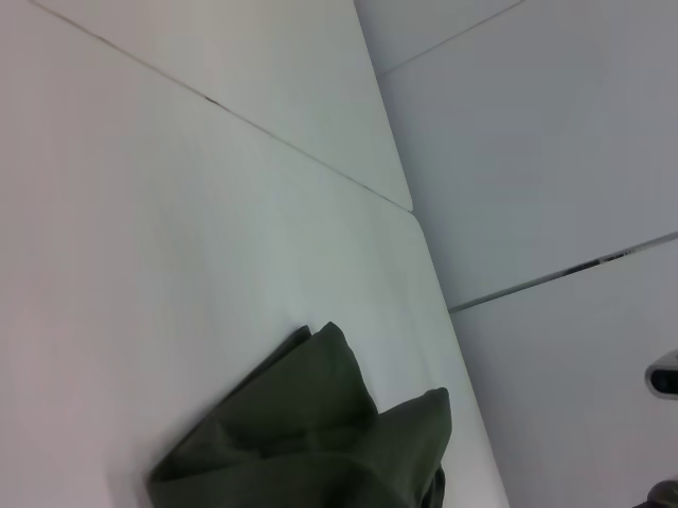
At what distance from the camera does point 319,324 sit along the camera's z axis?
0.52 meters

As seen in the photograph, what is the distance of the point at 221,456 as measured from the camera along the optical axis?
0.33m

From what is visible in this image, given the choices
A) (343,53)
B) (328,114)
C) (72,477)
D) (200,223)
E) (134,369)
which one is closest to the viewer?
(72,477)

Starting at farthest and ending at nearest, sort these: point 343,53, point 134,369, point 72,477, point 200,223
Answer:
point 343,53 → point 200,223 → point 134,369 → point 72,477

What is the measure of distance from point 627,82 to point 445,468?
53.3cm

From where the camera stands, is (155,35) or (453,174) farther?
(453,174)

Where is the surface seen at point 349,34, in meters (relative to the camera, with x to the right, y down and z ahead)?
(0.024, -0.316, 0.914)

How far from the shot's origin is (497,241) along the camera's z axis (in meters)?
0.88

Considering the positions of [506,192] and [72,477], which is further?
[506,192]

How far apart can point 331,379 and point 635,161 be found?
0.56 meters

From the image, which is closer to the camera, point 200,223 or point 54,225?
point 54,225

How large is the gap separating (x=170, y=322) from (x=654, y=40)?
0.73m

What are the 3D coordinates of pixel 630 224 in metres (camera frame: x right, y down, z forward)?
(0.369, -0.041, 0.806)

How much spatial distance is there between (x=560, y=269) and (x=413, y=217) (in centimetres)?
20.2

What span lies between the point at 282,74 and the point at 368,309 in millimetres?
250

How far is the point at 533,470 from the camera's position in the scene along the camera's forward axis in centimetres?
83.0

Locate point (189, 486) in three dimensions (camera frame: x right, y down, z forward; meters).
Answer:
(-0.067, 0.108, 0.306)

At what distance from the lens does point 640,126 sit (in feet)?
2.66

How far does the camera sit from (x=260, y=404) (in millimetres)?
389

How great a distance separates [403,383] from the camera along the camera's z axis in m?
0.64

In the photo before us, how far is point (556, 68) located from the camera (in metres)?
0.86

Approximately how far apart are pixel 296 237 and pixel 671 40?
1.891 ft

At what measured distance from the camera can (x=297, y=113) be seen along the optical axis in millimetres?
646
